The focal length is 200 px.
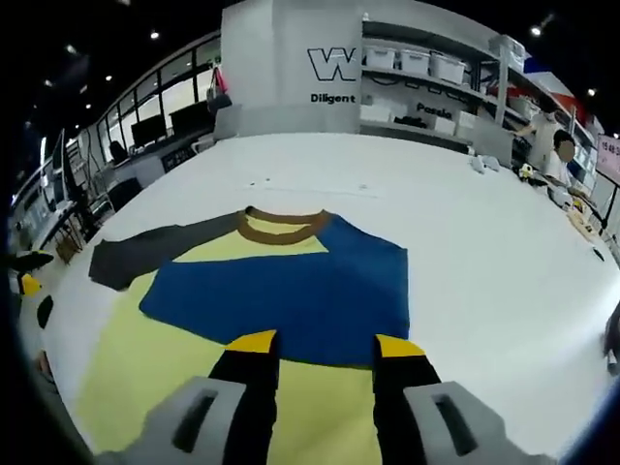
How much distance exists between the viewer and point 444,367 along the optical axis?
130mm

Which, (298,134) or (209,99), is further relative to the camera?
(209,99)

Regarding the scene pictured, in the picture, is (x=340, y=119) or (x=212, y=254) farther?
(x=340, y=119)

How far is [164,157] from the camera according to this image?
57.87 inches

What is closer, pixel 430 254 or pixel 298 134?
pixel 430 254

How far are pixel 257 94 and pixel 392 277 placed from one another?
2.616 m

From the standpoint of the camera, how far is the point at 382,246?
24.6cm

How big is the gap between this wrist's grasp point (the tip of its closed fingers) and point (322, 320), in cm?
4.9

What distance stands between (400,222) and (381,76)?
2454mm

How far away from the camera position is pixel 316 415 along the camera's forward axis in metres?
0.111

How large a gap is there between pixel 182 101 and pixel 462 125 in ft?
14.051

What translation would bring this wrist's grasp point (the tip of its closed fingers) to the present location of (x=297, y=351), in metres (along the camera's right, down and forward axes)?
(-0.031, 0.035, 0.024)

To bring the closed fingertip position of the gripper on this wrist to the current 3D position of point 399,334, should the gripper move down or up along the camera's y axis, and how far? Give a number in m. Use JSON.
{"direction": "down", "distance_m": 0.024}

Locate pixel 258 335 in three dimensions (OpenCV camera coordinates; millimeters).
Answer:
(-33, 49, 96)

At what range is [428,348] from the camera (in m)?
0.147

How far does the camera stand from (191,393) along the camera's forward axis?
0.045 m

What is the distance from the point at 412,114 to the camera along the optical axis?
1.958 metres

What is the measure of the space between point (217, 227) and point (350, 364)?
0.262 metres

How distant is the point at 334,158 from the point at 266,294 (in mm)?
446

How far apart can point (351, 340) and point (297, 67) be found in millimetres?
2737

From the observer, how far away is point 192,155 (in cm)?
179.5

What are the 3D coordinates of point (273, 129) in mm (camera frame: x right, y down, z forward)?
(-253, -600, 944)

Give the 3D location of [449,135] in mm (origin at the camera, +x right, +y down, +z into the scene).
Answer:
(1261, -1063, 1529)

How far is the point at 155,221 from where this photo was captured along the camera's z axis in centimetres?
32.2

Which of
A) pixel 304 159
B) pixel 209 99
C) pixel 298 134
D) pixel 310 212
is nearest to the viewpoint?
pixel 310 212

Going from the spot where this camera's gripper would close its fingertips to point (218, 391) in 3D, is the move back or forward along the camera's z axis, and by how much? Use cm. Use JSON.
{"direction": "back", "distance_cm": 7.9}

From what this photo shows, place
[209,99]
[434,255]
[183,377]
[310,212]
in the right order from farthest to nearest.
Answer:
[209,99] → [310,212] → [434,255] → [183,377]
